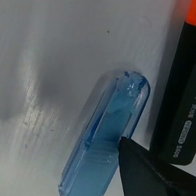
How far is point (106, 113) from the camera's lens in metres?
0.144

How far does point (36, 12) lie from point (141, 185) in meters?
0.090

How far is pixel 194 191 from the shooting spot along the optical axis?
0.262 ft

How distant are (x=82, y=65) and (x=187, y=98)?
0.052 metres

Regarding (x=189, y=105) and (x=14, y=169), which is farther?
(x=14, y=169)

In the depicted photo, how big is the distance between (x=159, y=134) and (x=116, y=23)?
6.0 cm

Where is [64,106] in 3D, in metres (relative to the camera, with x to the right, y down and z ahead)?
(-0.018, 0.005, 0.154)

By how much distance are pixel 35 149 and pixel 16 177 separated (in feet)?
0.083

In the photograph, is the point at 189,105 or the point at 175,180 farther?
the point at 189,105

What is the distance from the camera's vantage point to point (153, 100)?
153 mm

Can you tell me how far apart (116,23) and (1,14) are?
55 millimetres

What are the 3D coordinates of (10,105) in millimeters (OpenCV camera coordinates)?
(-48, 4, 153)

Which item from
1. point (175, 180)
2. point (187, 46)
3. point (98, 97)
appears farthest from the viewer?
point (98, 97)

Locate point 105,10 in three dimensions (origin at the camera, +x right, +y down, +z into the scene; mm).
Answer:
(3, -40, 135)

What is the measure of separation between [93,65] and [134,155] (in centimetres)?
5.1

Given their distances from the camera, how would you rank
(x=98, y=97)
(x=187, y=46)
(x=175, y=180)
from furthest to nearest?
1. (x=98, y=97)
2. (x=187, y=46)
3. (x=175, y=180)

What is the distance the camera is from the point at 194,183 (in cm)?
8.9

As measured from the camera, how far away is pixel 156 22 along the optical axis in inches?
5.41

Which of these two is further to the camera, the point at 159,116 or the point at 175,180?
the point at 159,116

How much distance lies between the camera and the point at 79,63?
14.4 cm

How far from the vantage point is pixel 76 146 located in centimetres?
15.8

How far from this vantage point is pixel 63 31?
138 mm

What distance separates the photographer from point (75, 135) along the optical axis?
161 mm
